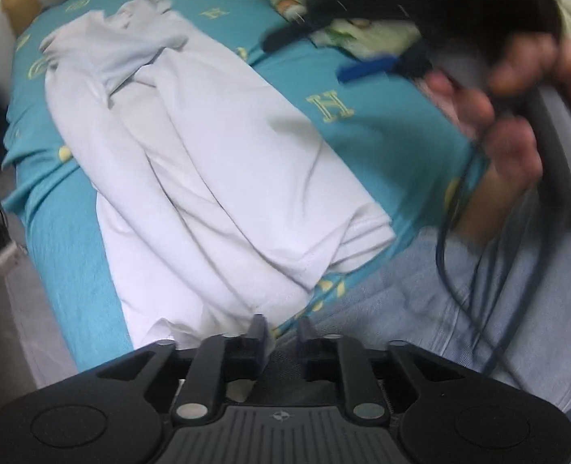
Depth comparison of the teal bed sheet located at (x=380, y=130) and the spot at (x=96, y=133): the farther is the teal bed sheet located at (x=380, y=130).
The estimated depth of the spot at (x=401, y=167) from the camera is 0.30m.
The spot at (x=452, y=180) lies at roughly 0.32m from the camera.
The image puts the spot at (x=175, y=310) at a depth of 0.21m.
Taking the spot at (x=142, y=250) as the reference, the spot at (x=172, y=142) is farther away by 0.05m.
